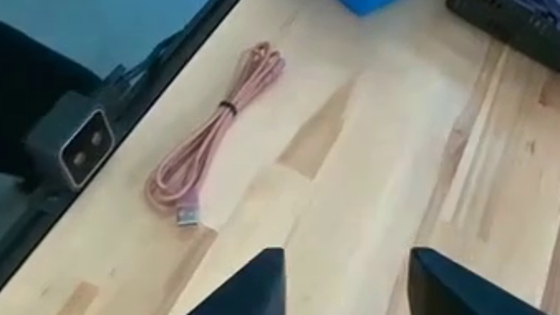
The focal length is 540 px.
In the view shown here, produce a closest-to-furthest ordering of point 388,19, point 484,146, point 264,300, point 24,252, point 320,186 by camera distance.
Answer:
point 264,300, point 24,252, point 320,186, point 484,146, point 388,19

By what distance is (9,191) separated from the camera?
120.9cm

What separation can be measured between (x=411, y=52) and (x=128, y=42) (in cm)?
119.8

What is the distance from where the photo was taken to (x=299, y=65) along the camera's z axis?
0.451 metres

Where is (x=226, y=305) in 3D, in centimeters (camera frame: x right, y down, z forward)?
(-0.8, 2.1, 7.7)

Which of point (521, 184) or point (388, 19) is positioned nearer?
point (521, 184)

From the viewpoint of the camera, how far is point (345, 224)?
0.381m

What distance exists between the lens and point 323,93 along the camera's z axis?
43.9cm

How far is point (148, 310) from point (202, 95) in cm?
17.1

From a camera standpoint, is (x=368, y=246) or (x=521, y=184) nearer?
(x=368, y=246)

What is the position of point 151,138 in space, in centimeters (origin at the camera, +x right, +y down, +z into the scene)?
(-9.4, -1.4, 40.0)

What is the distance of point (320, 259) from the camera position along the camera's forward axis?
1.200 ft

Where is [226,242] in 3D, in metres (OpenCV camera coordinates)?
(-0.036, 0.058, 0.365)

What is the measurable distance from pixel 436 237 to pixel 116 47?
130.6 centimetres

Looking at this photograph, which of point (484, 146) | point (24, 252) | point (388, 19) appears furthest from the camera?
point (388, 19)

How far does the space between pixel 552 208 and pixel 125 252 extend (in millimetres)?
320

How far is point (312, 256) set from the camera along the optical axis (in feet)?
1.203

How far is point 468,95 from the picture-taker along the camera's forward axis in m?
0.456

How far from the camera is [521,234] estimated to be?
1.288 feet

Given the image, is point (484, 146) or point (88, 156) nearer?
point (88, 156)

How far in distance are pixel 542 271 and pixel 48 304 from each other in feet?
1.107

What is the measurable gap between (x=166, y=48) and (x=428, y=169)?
0.232m

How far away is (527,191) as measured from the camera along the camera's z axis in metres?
0.412
